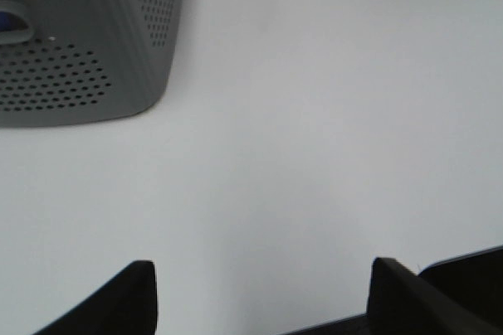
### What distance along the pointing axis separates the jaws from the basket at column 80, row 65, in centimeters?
Roughly 26.0 cm ahead of the tips.

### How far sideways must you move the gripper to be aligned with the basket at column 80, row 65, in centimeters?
Looks like 14.8 cm to the left.

